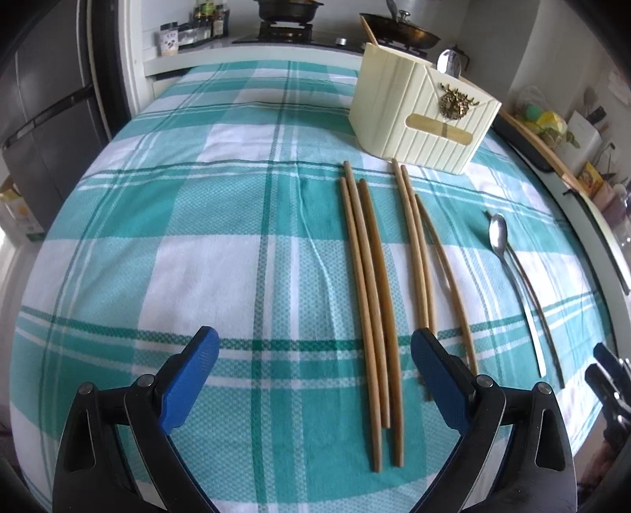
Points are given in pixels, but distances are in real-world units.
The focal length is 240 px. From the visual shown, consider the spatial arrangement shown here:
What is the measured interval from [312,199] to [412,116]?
14.6 cm

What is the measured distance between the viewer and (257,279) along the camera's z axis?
0.507 feet

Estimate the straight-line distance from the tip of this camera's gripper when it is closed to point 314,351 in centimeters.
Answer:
1.7

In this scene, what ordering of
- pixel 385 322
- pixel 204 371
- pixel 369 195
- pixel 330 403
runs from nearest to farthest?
pixel 204 371
pixel 330 403
pixel 385 322
pixel 369 195

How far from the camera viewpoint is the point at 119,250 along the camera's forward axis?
0.148 metres

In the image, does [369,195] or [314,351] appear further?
[369,195]

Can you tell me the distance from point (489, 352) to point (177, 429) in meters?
0.218

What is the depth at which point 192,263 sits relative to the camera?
15.3 cm

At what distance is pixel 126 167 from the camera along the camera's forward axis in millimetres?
201

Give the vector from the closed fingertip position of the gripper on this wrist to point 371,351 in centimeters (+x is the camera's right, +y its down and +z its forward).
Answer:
(3.4, 1.8, 0.4)

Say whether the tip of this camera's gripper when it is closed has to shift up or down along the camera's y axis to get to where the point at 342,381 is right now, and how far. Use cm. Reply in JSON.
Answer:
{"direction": "down", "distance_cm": 3.3}

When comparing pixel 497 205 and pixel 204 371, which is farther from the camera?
pixel 497 205

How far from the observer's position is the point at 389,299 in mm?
154

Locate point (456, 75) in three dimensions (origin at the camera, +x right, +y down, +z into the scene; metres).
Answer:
(0.211, -0.274, 0.231)

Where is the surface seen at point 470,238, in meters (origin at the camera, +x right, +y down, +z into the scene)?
(0.159, -0.023, 0.210)

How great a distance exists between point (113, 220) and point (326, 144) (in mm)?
238

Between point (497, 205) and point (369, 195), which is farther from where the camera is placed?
point (497, 205)

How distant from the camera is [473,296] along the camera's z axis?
0.169m

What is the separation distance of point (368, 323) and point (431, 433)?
0.281 feet

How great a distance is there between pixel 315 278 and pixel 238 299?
52 mm

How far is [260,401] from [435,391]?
8.8 cm

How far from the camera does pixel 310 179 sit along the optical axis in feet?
0.712

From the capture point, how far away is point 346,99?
0.366 metres

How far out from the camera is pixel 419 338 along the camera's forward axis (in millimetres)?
100

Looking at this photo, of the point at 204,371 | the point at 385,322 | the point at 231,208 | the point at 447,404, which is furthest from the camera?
the point at 231,208

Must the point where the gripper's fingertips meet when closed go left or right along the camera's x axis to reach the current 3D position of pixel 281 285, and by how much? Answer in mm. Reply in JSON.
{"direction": "left", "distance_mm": 20}

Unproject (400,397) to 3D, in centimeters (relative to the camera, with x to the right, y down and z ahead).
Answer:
(5.1, 8.0, 12.1)
